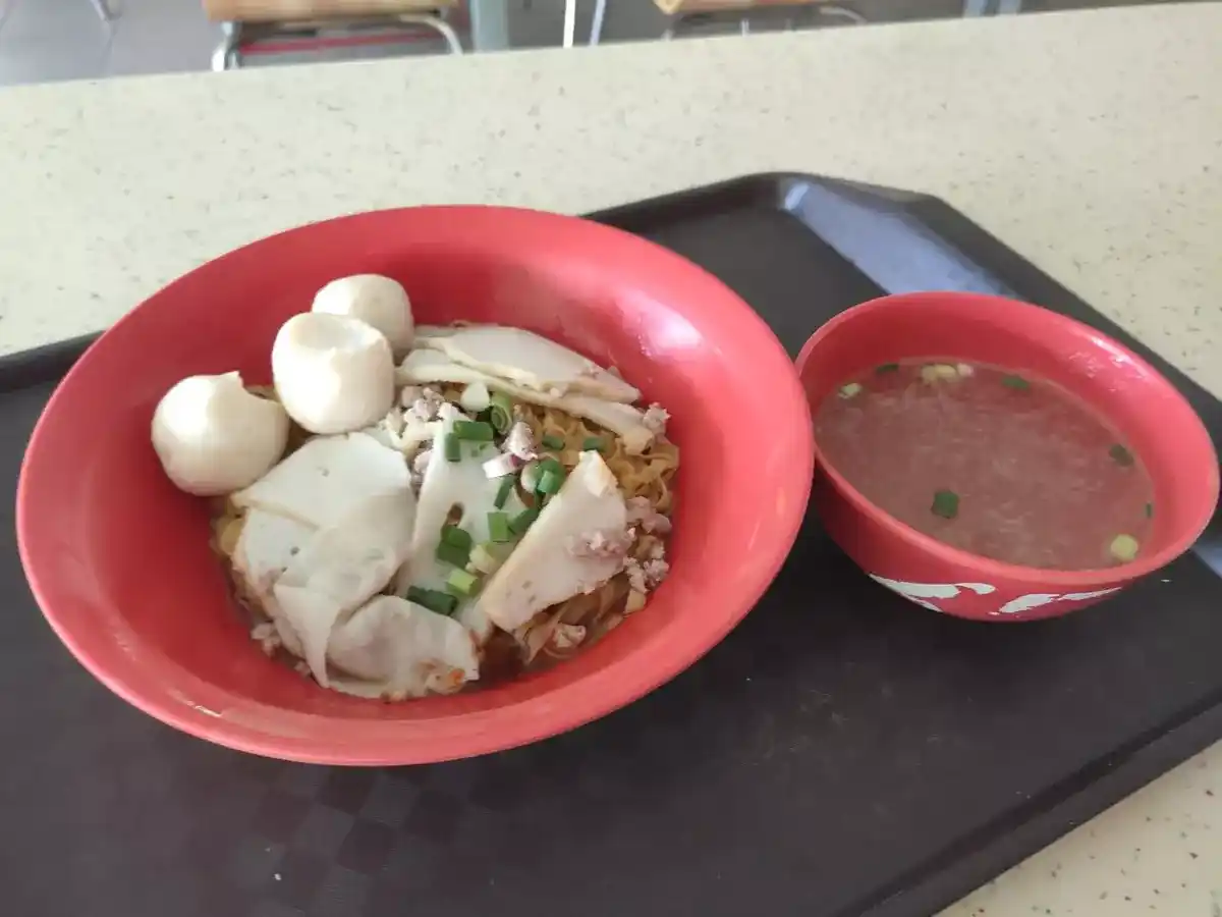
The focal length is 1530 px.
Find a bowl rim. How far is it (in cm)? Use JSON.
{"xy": [456, 725], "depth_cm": 37.5}
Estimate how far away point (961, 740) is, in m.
0.42
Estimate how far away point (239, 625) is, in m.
0.44
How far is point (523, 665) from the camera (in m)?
0.44
